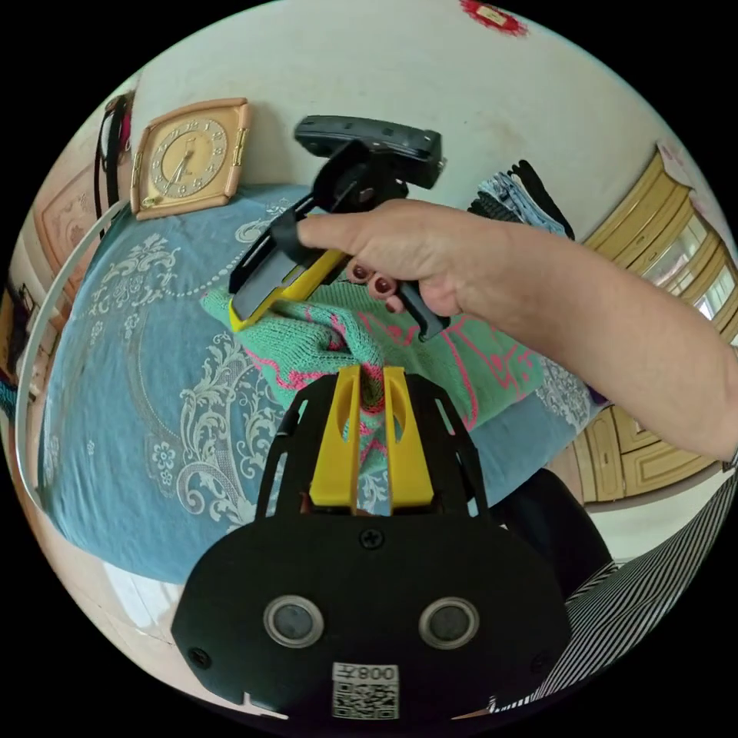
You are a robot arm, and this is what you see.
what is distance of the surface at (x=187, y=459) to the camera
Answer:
~29 cm
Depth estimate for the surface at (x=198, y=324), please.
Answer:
~40 cm
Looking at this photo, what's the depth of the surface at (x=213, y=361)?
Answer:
~38 cm
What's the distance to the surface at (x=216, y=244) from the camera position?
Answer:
~50 cm
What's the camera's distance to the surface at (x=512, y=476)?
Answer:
~46 cm
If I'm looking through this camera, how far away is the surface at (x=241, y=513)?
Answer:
~28 cm
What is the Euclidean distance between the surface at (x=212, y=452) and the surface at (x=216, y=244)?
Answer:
~61 cm
